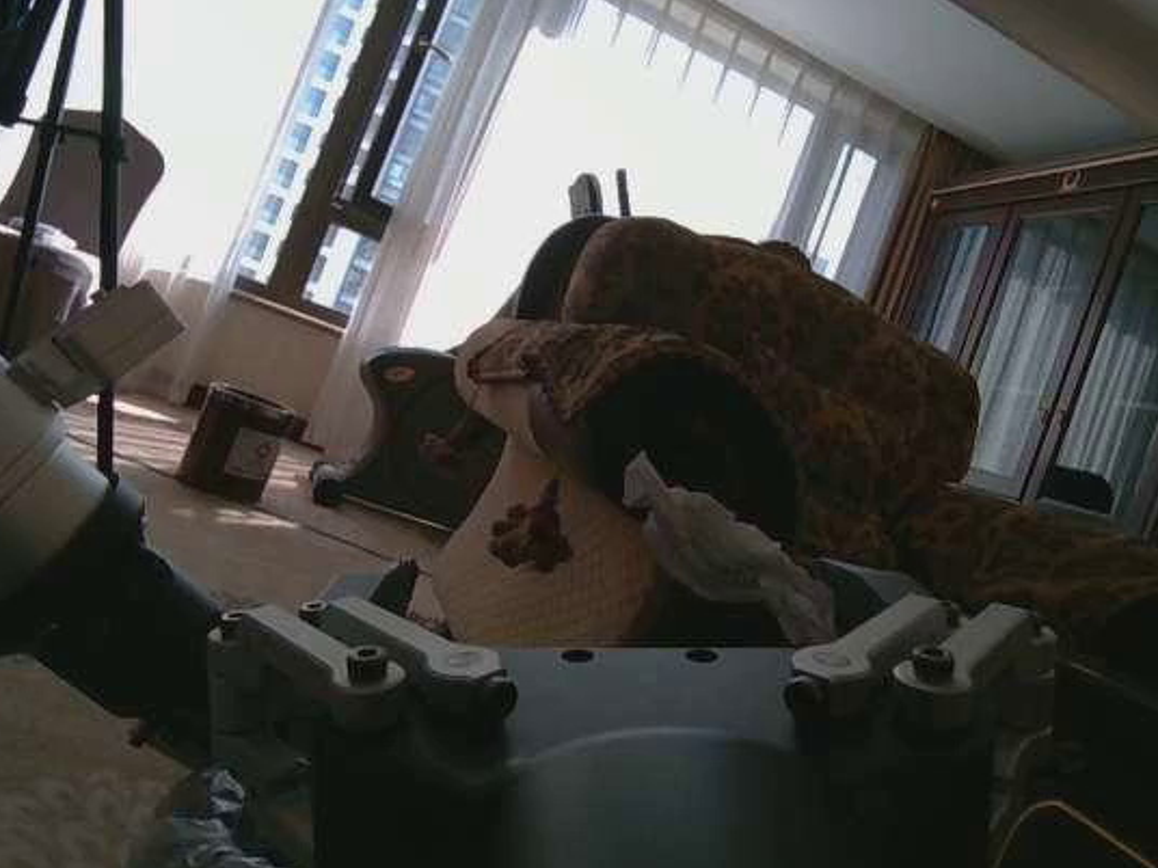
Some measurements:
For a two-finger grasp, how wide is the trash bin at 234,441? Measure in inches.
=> 7.9in
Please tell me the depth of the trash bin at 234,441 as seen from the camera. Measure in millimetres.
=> 2078mm
